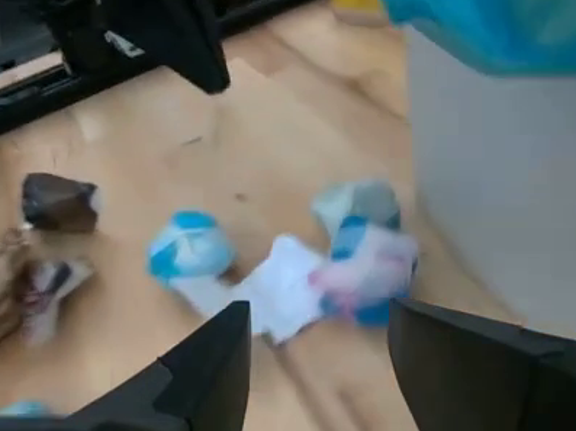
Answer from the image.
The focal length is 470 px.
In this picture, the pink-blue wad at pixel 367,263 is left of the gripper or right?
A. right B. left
A. right
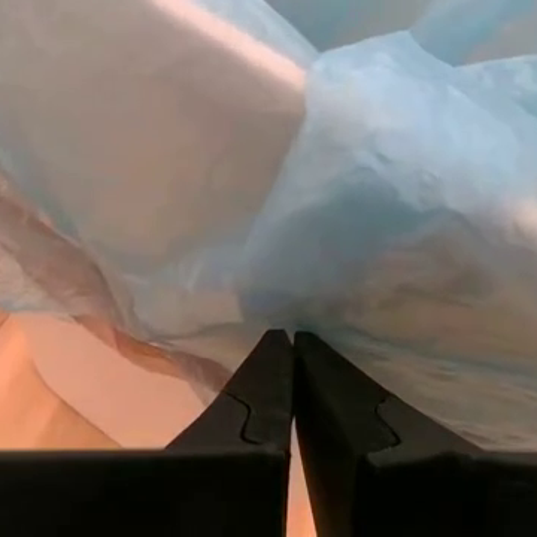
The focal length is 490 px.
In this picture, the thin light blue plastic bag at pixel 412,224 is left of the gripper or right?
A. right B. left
A. right
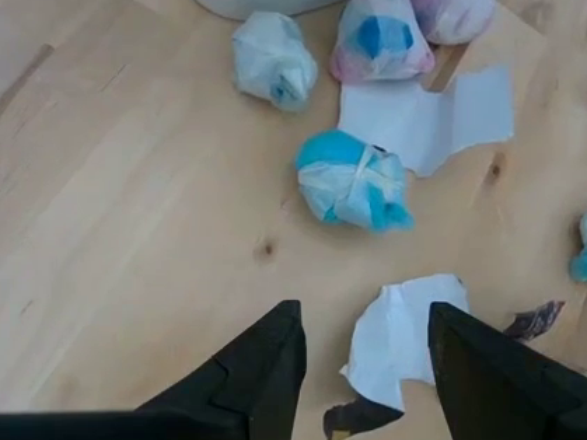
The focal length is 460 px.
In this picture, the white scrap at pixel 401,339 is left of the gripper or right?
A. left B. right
B. right
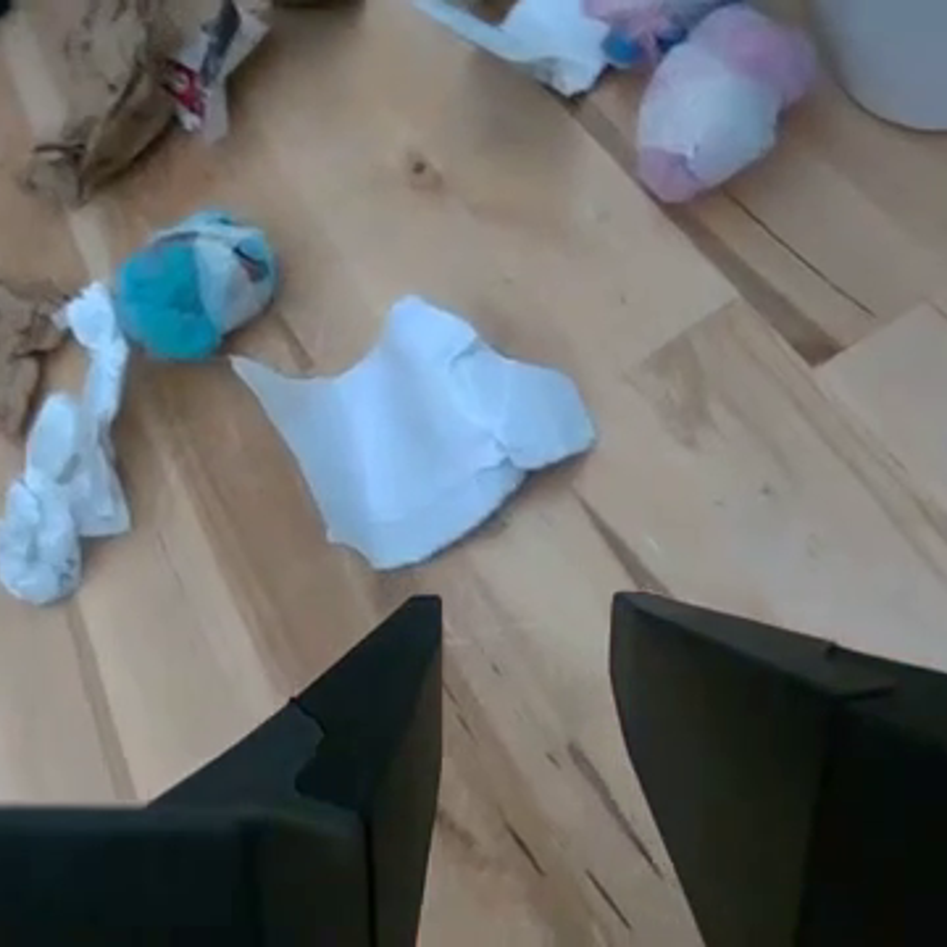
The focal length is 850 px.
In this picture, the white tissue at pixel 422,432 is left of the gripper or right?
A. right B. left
B. left
